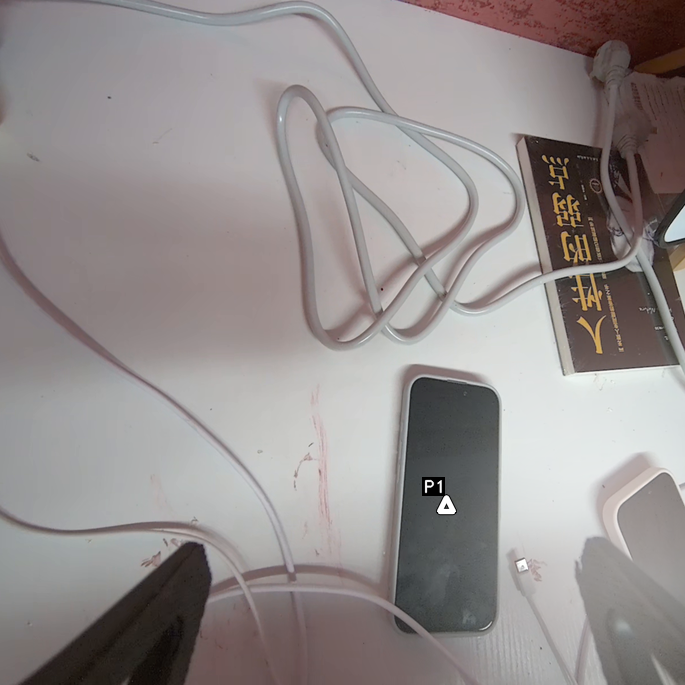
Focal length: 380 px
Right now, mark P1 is 16.8 centimetres from the gripper tips.
